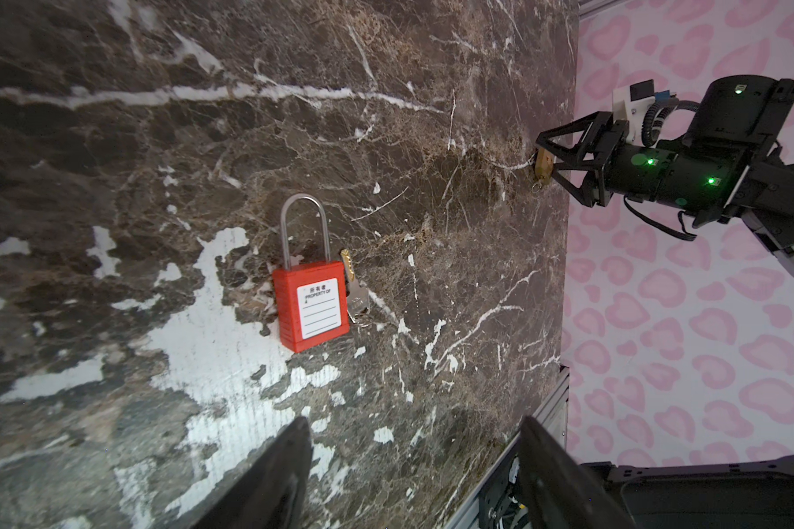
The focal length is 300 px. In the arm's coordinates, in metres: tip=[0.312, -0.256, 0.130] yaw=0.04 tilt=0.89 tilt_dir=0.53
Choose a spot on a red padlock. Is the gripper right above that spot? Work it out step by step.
Red padlock: at (311, 303)
Going straight down, the gripper lands at: (255, 344)
Offset right in the image ≈ 0.024 m
Offset up in the image ≈ 0.022 m
Image right, in the arm's axes = (cos(yaw), sin(yaw)) = (cos(0.04), sin(0.04)) = (0.999, 0.040)
Image up, in the arm's axes = (-sin(yaw), cos(yaw)) = (-0.040, 0.999)
Move = offset right × image right + offset up × image up = 0.024 × (0.999, 0.040) + 0.022 × (-0.040, 0.999) = (0.023, 0.023) m
Target = tip + move = (0.312, -0.256) + (0.023, 0.023) = (0.335, -0.233) m
Length of the move = √(0.023² + 0.023²) = 0.033 m
Lined up (within 0.02 m)? 0.033 ≥ 0.02, so no
